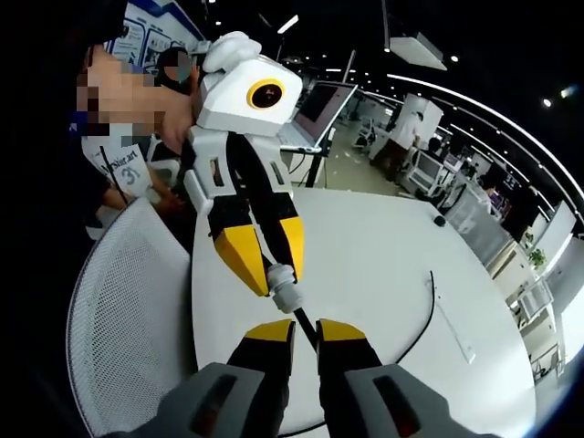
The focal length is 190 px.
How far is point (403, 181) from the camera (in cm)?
301.5
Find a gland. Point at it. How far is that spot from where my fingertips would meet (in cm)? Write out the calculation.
Where the fingertips would meet: at (305, 316), depth: about 12.5 cm
Gland: at (284, 288), depth: about 12.0 cm
Ahead = object depth - fingertip depth = 12.0 - 12.5 = -0.5 cm
Right of the fingertips: about -1.4 cm
Down from the fingertips: about -2.3 cm
Distance = sqrt(ahead^2 + right^2 + down^2) = sqrt((-0.5)^2 + (-1.4)^2 + (-2.3)^2) = 2.7 cm
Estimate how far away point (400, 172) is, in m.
3.164
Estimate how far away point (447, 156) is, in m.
2.465
